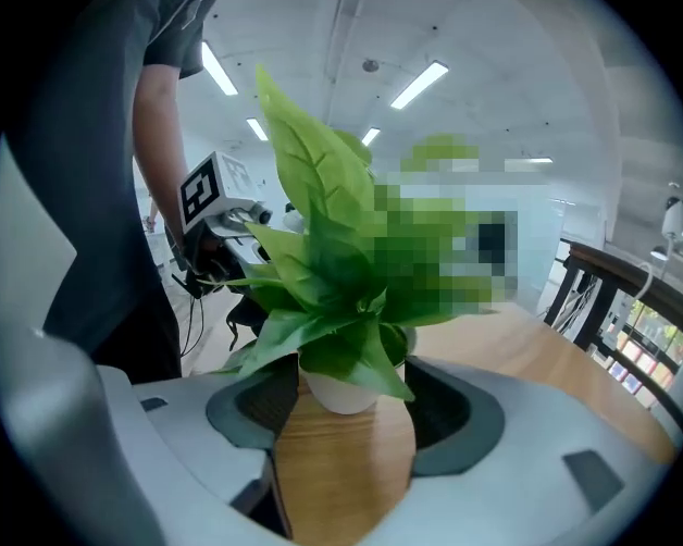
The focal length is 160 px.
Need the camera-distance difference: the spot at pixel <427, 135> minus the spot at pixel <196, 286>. The spot at pixel <427, 135> is 300.1cm farther back.
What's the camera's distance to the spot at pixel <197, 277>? About 16.7cm from the camera.
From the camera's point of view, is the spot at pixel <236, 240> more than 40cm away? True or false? False.
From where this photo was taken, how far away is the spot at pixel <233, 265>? 15.6cm, roughly.
